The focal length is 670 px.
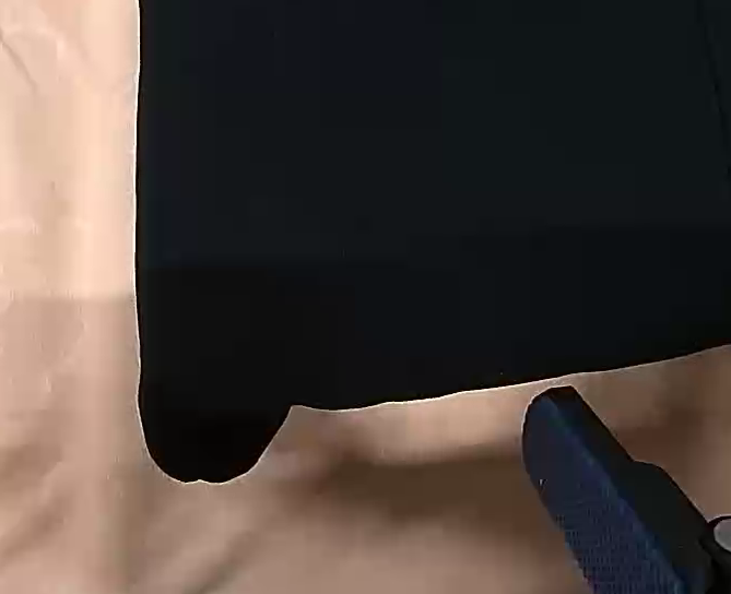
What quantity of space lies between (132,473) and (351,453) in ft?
0.244

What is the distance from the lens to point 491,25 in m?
0.151

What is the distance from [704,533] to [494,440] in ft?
0.501

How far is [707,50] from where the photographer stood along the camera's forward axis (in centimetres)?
16.1

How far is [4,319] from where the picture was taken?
0.207 meters

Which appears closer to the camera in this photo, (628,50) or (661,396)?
(628,50)

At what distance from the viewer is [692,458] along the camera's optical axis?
0.257 m

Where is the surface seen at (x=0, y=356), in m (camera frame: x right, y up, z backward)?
(-0.122, -0.024, -0.206)

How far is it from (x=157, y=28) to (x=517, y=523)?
21.0 cm

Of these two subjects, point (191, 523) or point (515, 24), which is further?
point (191, 523)

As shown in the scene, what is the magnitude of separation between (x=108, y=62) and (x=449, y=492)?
0.195 meters

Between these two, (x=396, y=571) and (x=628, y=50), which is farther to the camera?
(x=396, y=571)

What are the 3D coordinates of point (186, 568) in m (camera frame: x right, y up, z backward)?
(-0.059, -0.098, -0.221)

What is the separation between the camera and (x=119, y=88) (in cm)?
21.4

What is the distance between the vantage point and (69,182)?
211 millimetres

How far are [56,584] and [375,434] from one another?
0.127 metres

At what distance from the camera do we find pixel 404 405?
22.2cm

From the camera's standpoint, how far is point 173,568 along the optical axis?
22.0 centimetres

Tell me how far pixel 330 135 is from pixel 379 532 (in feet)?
0.492

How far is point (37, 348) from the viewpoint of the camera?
20.9 centimetres

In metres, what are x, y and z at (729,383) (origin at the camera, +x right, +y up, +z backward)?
(0.158, -0.043, -0.261)
